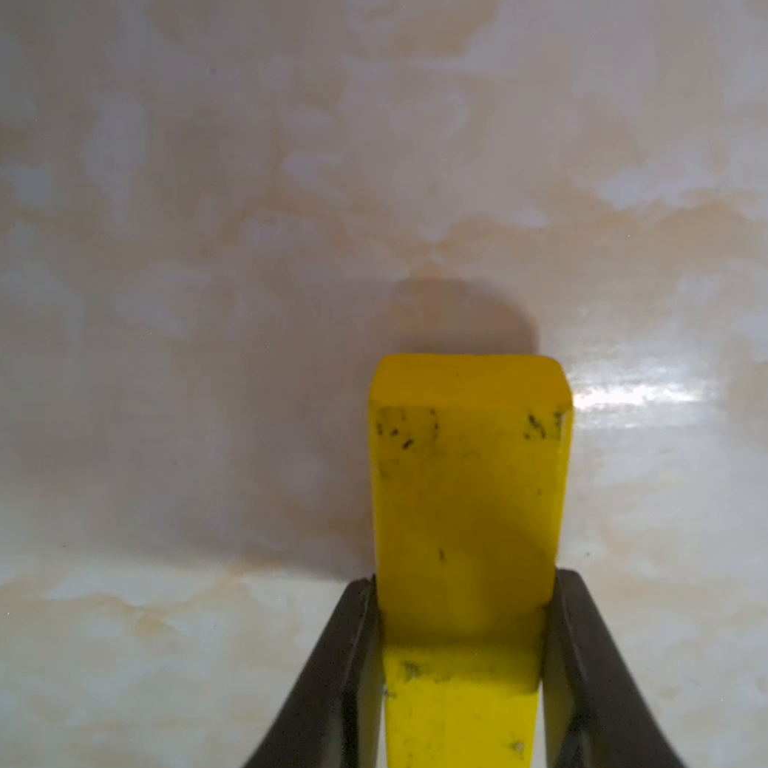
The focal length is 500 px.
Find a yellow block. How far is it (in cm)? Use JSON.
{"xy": [469, 418], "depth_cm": 6.8}
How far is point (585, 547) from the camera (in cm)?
10.2
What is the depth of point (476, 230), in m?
0.076
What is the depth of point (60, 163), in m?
0.070
